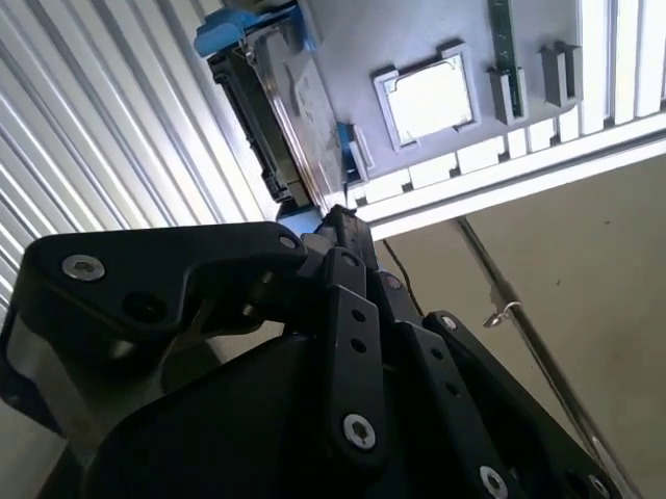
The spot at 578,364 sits 155 centimetres from the camera.
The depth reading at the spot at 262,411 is 7 centimetres.
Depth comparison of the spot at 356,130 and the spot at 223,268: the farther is the spot at 356,130.
